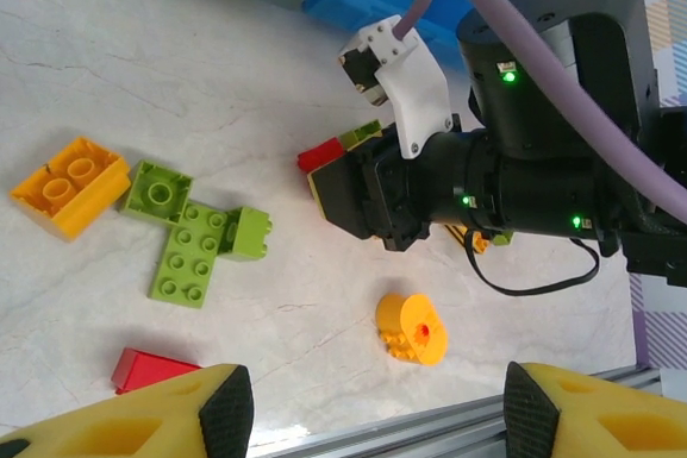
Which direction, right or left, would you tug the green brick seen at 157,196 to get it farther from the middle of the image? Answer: left
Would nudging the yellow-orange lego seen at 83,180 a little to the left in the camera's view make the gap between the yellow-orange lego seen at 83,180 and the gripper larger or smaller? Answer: larger
